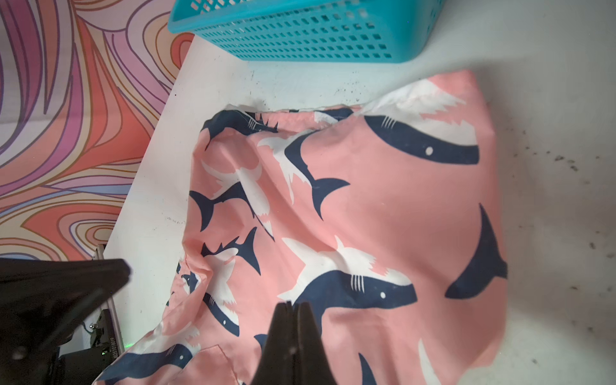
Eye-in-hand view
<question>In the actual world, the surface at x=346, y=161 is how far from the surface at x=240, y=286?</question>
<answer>0.170 meters</answer>
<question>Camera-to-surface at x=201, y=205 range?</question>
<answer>0.259 meters</answer>
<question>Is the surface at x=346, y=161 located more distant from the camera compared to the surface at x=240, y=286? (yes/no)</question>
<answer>no</answer>
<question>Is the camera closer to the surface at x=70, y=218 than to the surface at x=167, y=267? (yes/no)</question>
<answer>no</answer>
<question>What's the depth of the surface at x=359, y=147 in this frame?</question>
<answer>0.163 meters</answer>
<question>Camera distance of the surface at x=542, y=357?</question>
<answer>0.116 meters</answer>
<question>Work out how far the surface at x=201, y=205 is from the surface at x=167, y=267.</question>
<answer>0.170 meters</answer>
